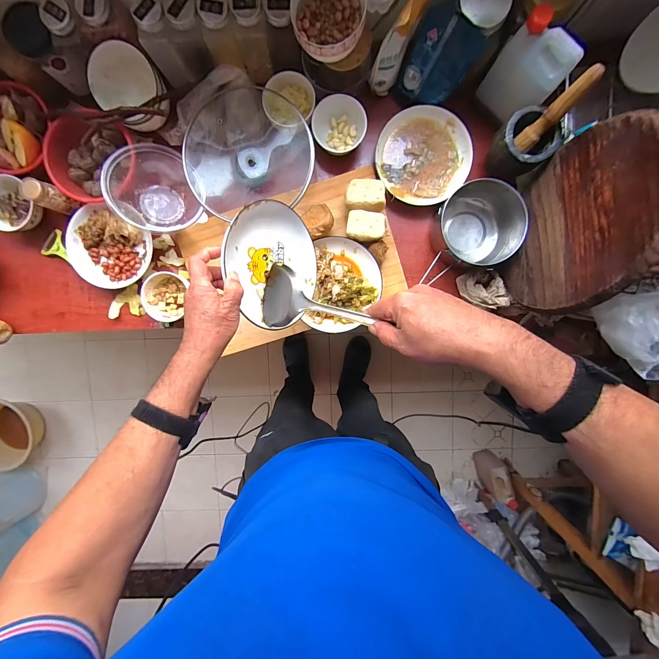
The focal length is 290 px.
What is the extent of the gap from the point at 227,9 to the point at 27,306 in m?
0.750

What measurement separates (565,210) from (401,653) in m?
0.638

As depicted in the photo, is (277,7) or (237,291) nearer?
(237,291)

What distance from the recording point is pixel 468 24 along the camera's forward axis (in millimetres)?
504

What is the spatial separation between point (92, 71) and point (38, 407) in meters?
1.620

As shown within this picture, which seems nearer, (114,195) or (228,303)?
(228,303)

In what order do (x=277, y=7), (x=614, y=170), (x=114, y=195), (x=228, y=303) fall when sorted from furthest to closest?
(x=114, y=195) > (x=277, y=7) > (x=614, y=170) > (x=228, y=303)

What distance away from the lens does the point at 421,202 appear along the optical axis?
0.643m

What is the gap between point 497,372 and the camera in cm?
25.1

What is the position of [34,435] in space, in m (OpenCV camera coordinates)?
(-1.461, 0.525, 1.449)

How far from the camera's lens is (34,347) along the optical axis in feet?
4.711

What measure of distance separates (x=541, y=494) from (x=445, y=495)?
383 millimetres

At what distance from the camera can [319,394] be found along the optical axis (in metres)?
1.455

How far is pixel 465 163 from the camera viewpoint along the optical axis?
626mm

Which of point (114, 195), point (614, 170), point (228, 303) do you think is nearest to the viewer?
point (228, 303)

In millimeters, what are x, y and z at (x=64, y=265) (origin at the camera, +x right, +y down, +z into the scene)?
(-612, -148, 675)

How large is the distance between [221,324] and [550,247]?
576 millimetres

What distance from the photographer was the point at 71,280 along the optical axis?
2.244 ft

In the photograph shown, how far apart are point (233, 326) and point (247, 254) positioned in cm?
13.1

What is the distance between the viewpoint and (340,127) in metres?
0.631

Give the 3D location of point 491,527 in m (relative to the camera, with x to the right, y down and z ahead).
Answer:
(0.655, 0.799, 1.181)

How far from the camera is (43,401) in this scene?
1.496 metres

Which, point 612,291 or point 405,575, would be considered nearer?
point 405,575
